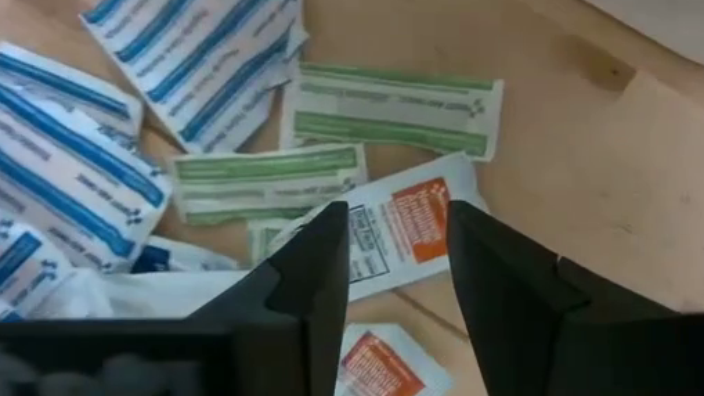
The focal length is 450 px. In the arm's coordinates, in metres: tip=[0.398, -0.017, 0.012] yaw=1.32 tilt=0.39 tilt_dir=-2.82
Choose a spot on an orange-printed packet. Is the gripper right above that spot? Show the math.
Orange-printed packet: at (401, 234)
Spot straight below the gripper: (415, 212)
Error right in the image ≈ -0.004 m
Error up in the image ≈ -0.006 m
Image right, in the arm's axes = (cos(yaw), sin(yaw)) = (cos(1.32), sin(1.32)) = (0.248, 0.969)
Image up, in the arm's axes = (-sin(yaw), cos(yaw)) = (-0.969, 0.248)
Move = error right × image right + error up × image up = -0.004 × (0.248, 0.969) + (-0.006) × (-0.969, 0.248) = (0.005, -0.005) m
New position = tip + move = (0.398, -0.017) + (0.005, -0.005) = (0.403, -0.022) m
Distance to move = √(0.005² + (-0.005)²) = 0.007 m
Lined up (within 0.02 m)? 0.007 < 0.02, so yes
